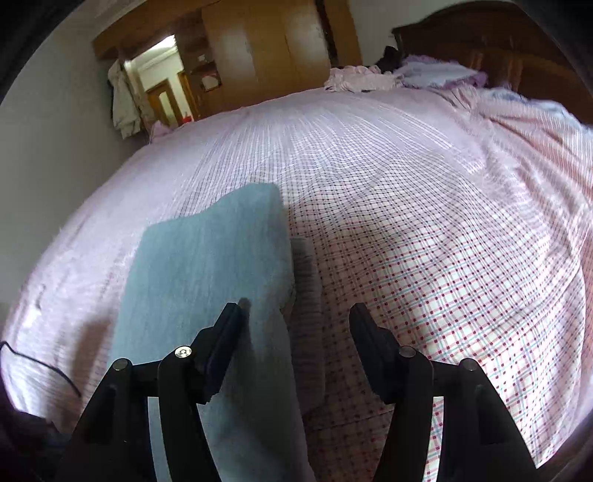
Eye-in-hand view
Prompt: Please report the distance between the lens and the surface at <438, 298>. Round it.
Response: The scene depth at the surface at <438, 298> is 14 cm.

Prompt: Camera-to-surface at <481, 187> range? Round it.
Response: The picture puts the surface at <481, 187> at a depth of 20 cm.

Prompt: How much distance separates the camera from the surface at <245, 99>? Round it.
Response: The camera sees the surface at <245, 99> at a depth of 207 cm.

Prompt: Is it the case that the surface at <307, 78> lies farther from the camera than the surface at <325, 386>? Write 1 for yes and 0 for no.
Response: 1

